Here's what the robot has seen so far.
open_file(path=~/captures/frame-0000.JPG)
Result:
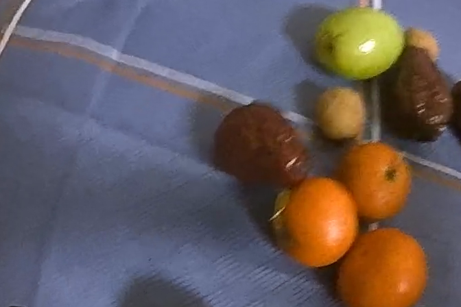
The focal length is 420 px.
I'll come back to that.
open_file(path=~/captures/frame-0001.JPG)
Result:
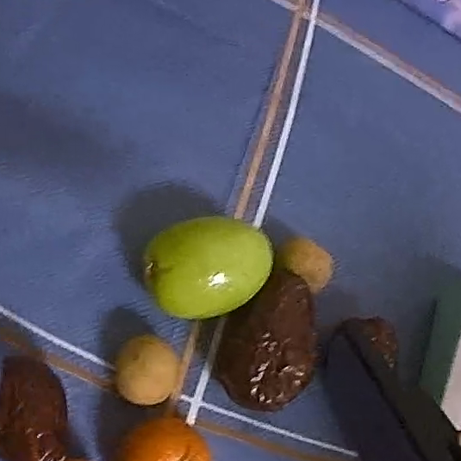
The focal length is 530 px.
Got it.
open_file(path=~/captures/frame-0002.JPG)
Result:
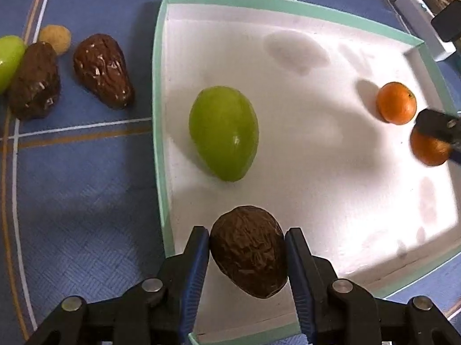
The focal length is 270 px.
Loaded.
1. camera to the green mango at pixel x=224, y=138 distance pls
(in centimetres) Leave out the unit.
13.9
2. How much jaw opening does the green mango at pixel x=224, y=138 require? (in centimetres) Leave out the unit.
3.7
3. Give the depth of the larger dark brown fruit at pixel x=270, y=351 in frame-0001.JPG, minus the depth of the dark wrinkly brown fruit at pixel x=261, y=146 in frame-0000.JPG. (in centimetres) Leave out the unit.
2.9
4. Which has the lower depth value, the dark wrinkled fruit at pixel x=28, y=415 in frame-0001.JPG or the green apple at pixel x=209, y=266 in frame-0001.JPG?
dark wrinkled fruit
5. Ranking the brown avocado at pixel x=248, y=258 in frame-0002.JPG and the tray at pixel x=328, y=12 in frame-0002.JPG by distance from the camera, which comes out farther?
tray
